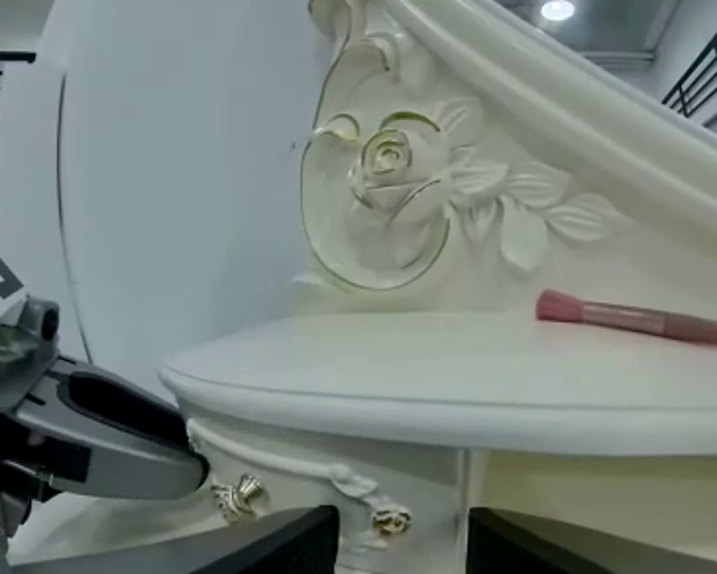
Let me know the depth of the point at (136,476). Report lengths in cm. Answer in a sentence. Answer: Along the camera's viewing axis, the point at (136,476) is 11.0 cm out.
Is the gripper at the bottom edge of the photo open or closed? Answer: It is open, with a gap between its two dark fingers.
Tell me how much more distant the point at (154,213) is than the point at (403,409). Report lengths in cm. Answer in a sentence. Answer: The depth gap between the point at (403,409) and the farther point at (154,213) is 38.3 cm.
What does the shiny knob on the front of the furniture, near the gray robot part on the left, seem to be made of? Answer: Shiny metal
Figure out whether the knob at (389,525) or the point at (156,197) is nearer the camera. Answer in a sentence. Answer: Comparing the point at (156,197) and the knob at (389,525), the smaller distance from the camera belongs to the knob at (389,525).
What is the distance between the camera and the point at (395,449)? Report lengths in cm. Answer in a sentence. Answer: The distance between the lens and the point at (395,449) is 8.0 cm.
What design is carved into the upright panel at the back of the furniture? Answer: It has a raised rose with leaves and curling scrolls.
